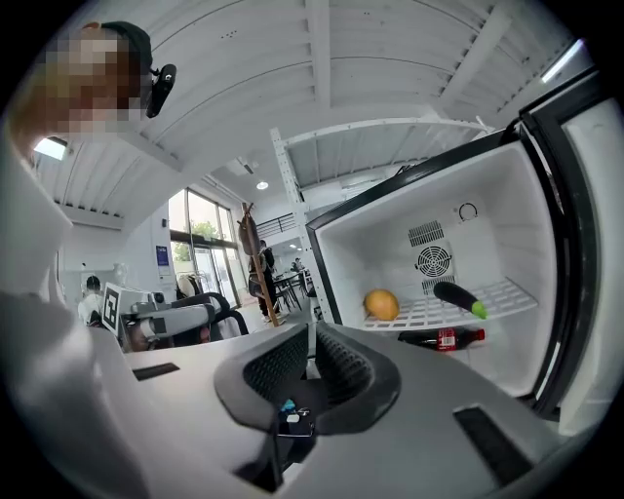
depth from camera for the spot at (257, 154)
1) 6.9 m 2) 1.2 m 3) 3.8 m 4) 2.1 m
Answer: 3)
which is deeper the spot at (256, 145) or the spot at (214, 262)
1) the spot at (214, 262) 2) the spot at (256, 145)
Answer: 1)
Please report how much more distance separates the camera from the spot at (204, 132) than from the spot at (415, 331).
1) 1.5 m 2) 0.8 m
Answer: 2)
